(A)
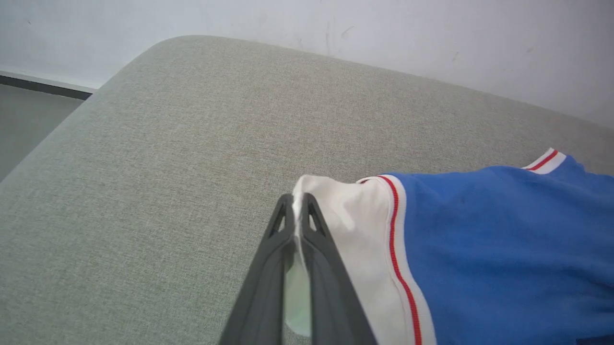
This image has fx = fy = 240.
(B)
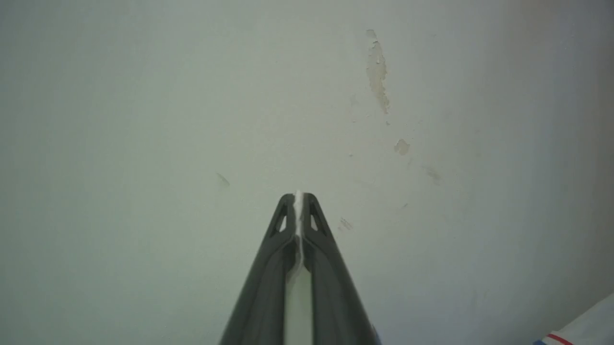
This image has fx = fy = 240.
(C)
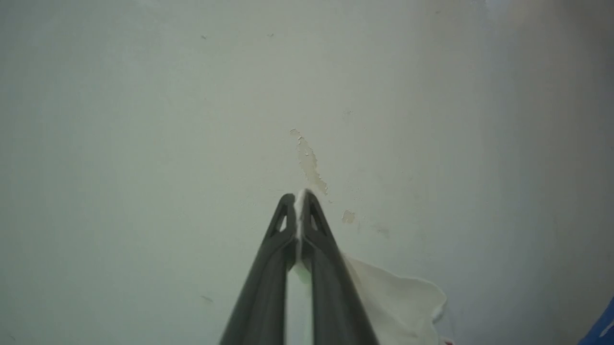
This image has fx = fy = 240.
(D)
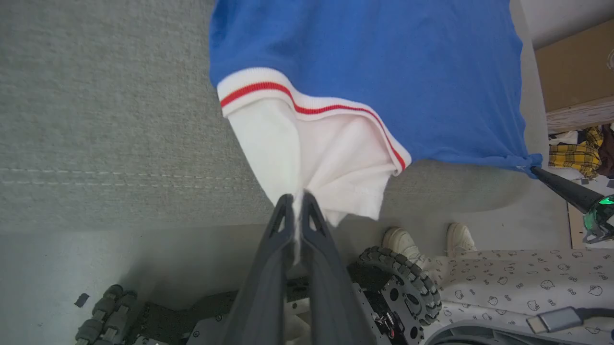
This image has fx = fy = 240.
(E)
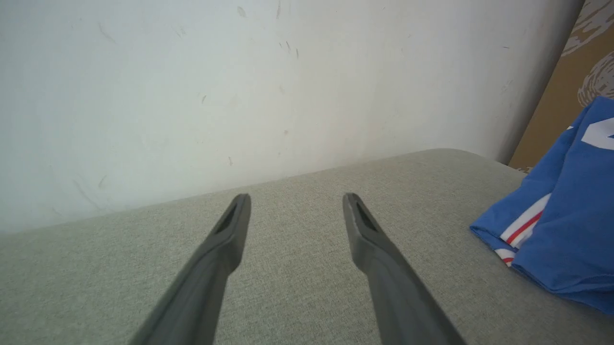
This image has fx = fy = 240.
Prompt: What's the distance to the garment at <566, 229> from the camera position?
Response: It's 216 mm away.

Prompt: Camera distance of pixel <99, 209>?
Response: 429 mm or so.

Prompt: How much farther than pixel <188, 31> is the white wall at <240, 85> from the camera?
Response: It's 64 mm farther away.

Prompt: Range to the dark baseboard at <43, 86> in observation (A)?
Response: I'd say 741 mm.

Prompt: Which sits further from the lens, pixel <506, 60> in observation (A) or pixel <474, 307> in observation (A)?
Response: It's pixel <506, 60> in observation (A).

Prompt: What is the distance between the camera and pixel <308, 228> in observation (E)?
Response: About 281 mm from the camera.

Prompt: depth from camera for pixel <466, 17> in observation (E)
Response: 564 mm.

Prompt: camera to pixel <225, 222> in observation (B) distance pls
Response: About 203 mm.

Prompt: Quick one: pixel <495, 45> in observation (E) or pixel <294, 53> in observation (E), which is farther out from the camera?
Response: Pixel <495, 45> in observation (E) lies farther out.

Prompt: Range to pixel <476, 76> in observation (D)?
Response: Depth: 279 mm.

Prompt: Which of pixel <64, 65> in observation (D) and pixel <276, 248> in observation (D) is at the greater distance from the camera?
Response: Pixel <64, 65> in observation (D) sits farther back.

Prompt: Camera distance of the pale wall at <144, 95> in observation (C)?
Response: 275 mm or so.

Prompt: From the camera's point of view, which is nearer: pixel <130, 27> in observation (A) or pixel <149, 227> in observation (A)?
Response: Pixel <149, 227> in observation (A), by the look of it.

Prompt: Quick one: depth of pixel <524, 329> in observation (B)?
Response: About 256 mm.

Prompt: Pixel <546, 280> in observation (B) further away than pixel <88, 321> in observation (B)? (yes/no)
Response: yes

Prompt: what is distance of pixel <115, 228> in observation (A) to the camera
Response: Close to 195 mm.

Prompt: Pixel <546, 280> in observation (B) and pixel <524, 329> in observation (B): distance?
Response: Roughly 61 mm in a straight line.

